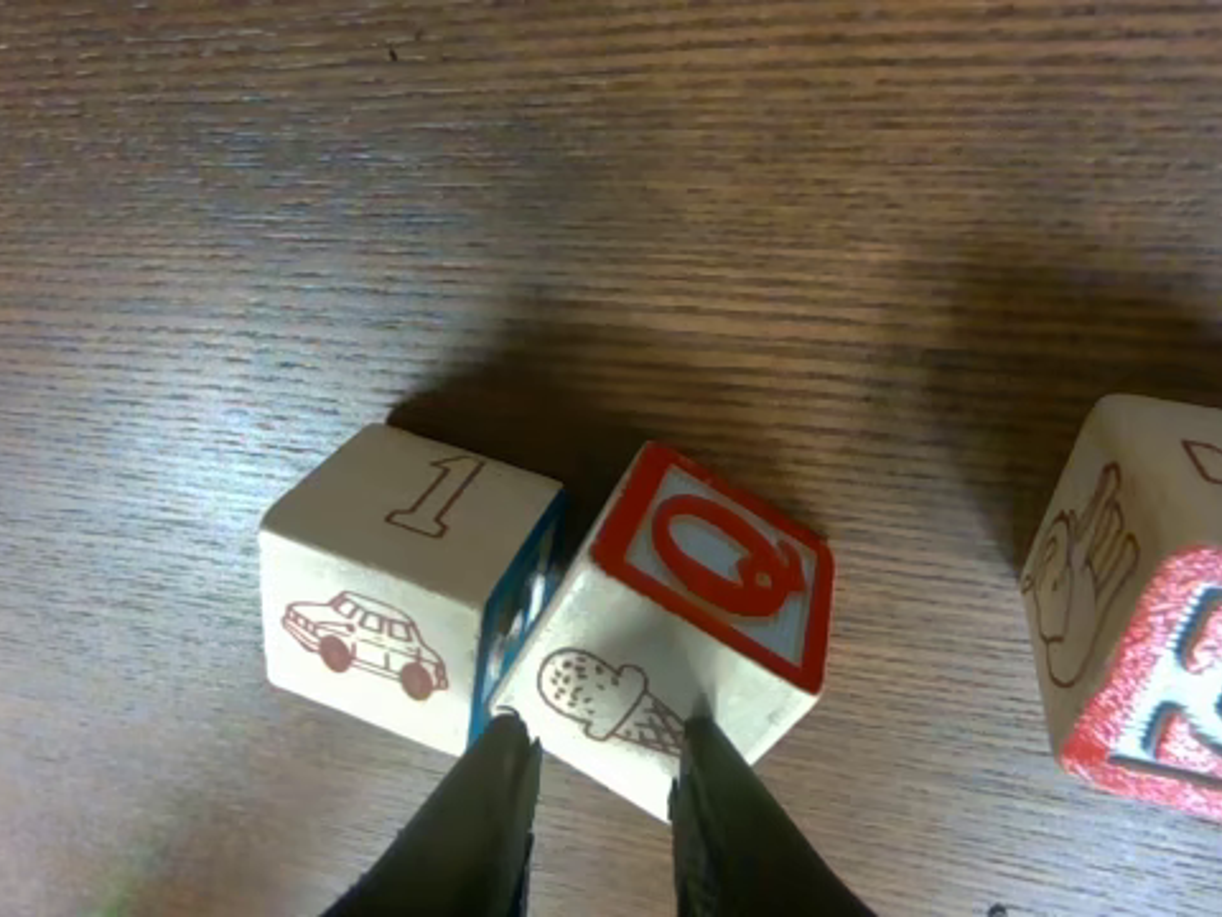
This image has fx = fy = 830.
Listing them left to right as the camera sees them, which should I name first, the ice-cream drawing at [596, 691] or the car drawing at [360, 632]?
the car drawing
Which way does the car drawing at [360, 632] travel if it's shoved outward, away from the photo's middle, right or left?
left
